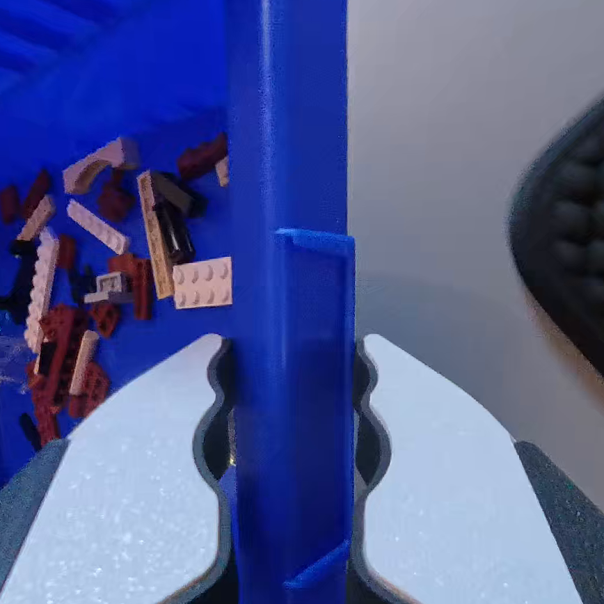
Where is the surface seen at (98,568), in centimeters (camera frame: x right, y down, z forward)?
(-2.6, 3.4, 6.7)

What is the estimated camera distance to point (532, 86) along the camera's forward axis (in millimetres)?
272

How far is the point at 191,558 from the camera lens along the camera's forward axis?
69 mm

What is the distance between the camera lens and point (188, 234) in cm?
21.9

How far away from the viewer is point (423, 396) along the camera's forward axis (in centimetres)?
10.4

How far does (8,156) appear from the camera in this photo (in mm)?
270

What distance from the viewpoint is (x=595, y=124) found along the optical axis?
250mm

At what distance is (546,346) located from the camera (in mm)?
267

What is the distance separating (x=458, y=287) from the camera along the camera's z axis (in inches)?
10.91

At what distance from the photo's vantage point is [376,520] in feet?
0.249
